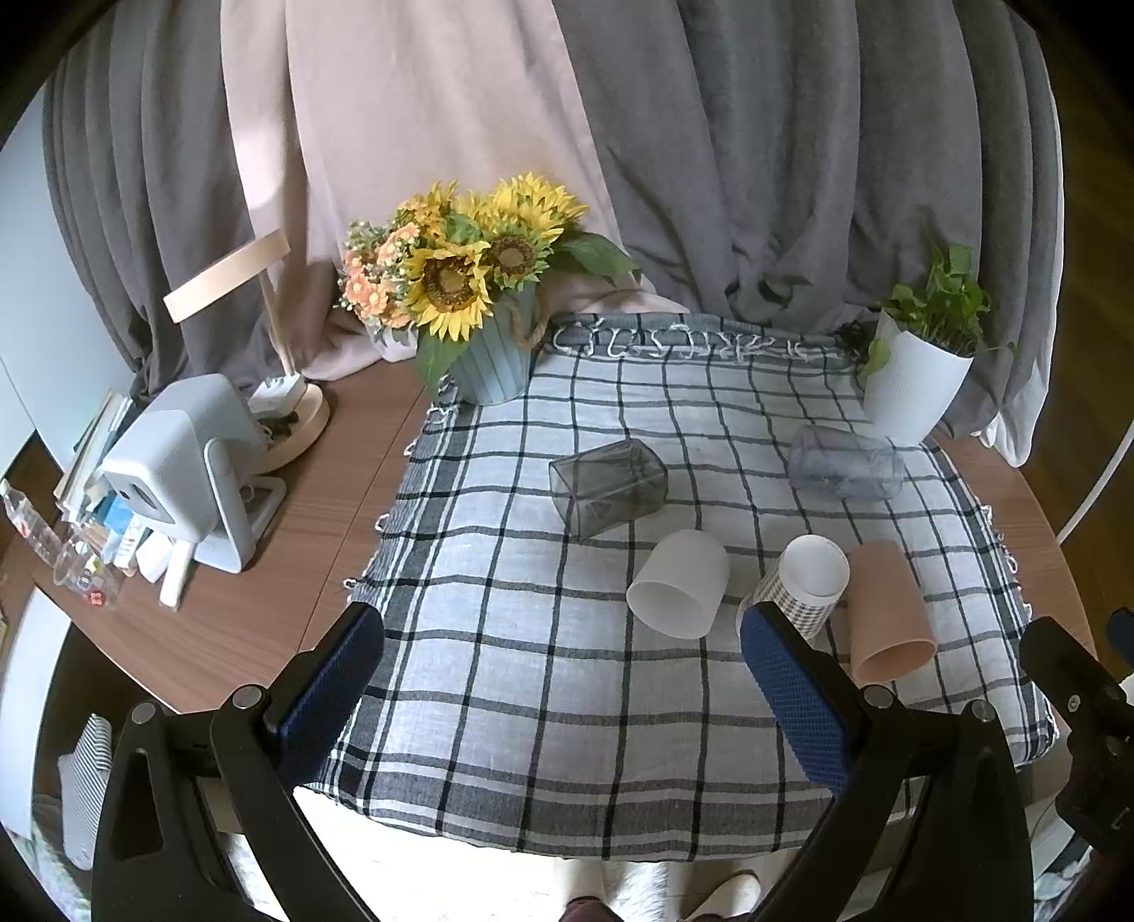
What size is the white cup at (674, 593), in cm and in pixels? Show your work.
True size ≈ 8.5 cm
Endpoints: (660, 633), (699, 530)
Size in the image = √((699 − 660)² + (633 − 530)²) = 110 px
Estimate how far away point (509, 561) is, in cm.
38.1
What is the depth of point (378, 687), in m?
0.301
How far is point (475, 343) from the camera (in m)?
0.459
